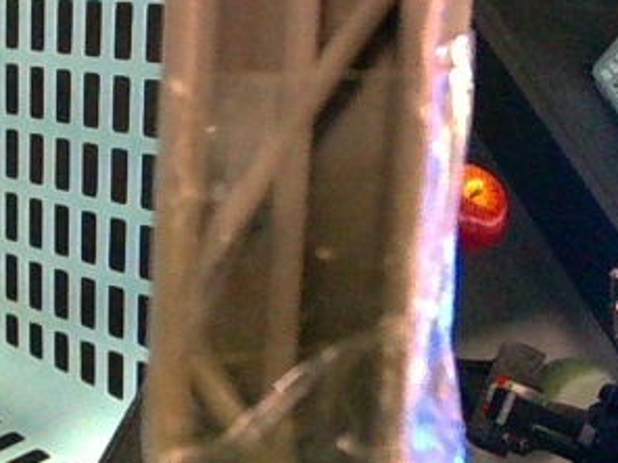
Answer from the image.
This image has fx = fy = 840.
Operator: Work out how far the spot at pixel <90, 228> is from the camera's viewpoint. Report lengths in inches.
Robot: Roughly 12.4 in.
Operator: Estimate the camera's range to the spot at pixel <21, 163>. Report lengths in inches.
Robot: Around 13.0 in.
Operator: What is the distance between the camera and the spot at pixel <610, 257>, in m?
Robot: That's 0.855 m.
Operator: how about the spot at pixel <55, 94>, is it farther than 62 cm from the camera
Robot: No.
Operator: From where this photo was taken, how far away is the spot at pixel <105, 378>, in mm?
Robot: Somewhere near 324 mm.
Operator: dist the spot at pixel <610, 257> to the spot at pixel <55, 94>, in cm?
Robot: It comes to 67.0 cm.
